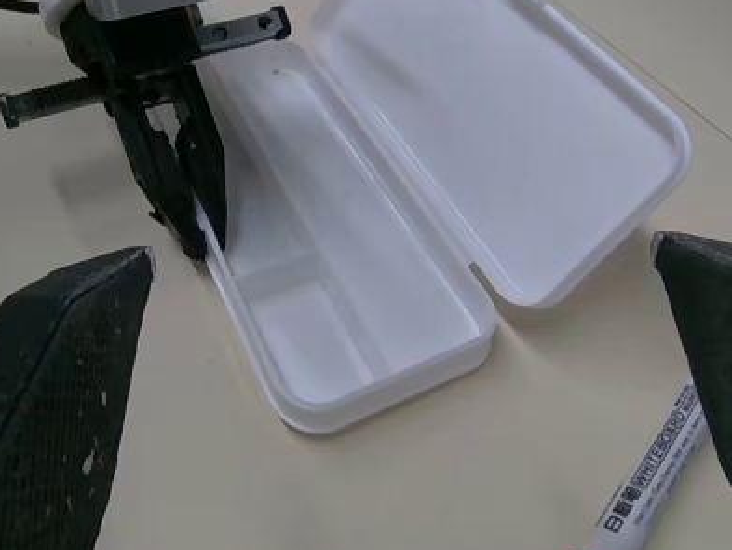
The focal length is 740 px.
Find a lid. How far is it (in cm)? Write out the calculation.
Position in the image: (537, 153)
Endpoints: (408, 184), (568, 15)
Size in pixels = sqrt((568 - 408)**2 + (184 - 15)**2) = 233 px
Physical size ~ 9.6 cm
Distance from the camera = focal length * physical size / size in pixels = 740 * 9.6 / 233 = 30.5 cm
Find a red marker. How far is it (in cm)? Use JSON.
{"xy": [628, 521], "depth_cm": 23.0}
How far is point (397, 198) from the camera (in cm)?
32.0
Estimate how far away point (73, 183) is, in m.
0.330
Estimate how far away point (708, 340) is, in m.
0.089
